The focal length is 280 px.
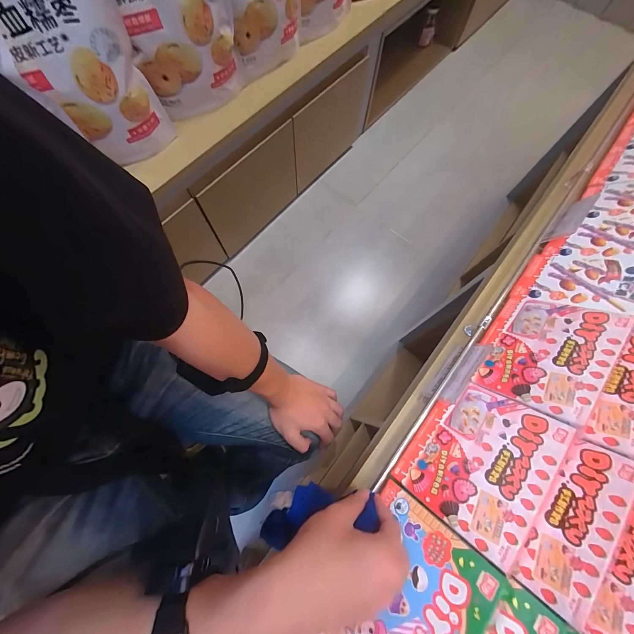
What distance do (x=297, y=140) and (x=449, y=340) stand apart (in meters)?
1.026

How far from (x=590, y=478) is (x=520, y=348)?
142mm

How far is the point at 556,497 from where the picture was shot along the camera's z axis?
0.272 meters

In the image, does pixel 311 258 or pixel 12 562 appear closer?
pixel 12 562

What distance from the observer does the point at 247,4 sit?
74.9cm

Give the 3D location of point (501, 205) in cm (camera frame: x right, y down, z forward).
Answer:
(88.1, -53.4, 131.4)

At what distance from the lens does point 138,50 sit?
614 mm

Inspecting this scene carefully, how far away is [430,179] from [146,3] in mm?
1122

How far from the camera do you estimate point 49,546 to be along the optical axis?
27.4cm

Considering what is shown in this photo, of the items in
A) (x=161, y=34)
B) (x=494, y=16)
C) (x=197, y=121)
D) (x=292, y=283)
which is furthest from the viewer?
(x=494, y=16)

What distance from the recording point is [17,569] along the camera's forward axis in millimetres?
260

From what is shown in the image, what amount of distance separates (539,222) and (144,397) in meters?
0.657

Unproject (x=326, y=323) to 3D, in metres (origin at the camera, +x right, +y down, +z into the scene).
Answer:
(0.037, 0.024, 1.084)

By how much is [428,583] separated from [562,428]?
19.8 centimetres

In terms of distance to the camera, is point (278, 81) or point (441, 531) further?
point (278, 81)

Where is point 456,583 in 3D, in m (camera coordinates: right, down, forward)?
(0.124, 0.236, 0.244)

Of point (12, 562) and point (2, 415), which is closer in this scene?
point (2, 415)

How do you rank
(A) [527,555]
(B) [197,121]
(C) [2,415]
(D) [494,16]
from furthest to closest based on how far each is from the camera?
(D) [494,16]
(B) [197,121]
(A) [527,555]
(C) [2,415]

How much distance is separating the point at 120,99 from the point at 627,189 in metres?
0.951

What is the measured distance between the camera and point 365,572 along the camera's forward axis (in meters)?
0.214

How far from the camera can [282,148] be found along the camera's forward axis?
106.7cm

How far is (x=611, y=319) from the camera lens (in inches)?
12.46

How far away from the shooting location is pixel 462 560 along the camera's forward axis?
25.2 cm
